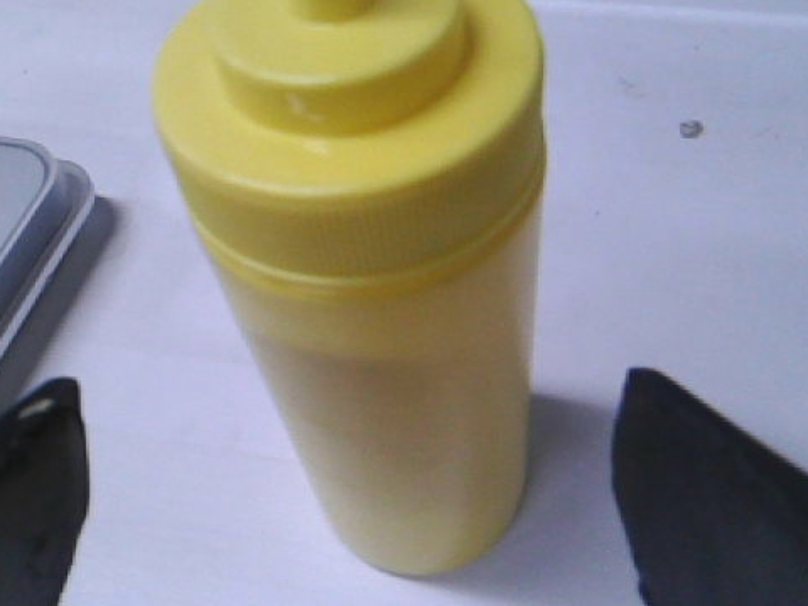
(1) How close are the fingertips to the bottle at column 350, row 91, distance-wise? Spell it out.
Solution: Forty-eight millimetres
